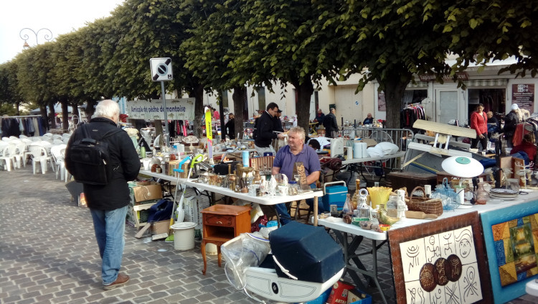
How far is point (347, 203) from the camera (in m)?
4.355
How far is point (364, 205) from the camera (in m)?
4.152
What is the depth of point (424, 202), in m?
4.172
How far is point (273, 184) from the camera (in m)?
5.332
